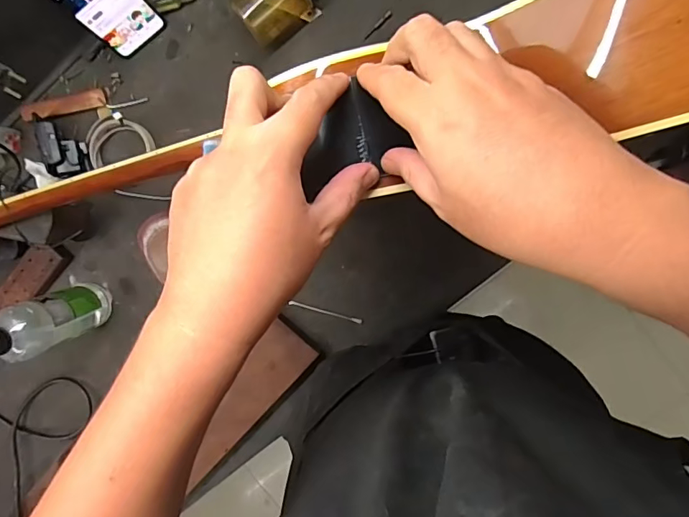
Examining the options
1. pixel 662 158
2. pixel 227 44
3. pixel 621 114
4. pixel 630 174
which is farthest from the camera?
pixel 662 158

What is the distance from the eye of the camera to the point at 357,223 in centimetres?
63.8

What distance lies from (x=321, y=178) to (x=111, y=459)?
8.20 inches

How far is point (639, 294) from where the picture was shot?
0.733 feet

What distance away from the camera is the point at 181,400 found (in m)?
0.253

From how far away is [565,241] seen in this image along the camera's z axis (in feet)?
0.735

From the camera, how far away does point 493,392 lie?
346 millimetres

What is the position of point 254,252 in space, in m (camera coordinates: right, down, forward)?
(-0.049, -0.003, 0.254)

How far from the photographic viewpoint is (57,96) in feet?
2.046

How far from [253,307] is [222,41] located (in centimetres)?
49.0

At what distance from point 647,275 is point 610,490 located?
10.8 cm

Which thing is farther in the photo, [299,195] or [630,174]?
[299,195]

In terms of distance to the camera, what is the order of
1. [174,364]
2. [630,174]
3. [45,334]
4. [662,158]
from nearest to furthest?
[630,174], [174,364], [45,334], [662,158]

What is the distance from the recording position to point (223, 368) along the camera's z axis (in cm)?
25.6

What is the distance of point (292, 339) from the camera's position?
640 millimetres

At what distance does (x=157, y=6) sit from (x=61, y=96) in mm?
178

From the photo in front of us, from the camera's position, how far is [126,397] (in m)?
0.263

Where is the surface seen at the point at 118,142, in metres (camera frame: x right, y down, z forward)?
(-0.314, -0.160, 0.642)

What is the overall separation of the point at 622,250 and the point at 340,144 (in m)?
0.187

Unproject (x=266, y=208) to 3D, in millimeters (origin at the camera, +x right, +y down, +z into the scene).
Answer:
(-43, -27, 257)

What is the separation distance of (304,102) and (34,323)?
444 millimetres

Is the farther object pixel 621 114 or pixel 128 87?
pixel 128 87

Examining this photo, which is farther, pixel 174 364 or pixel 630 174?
pixel 174 364
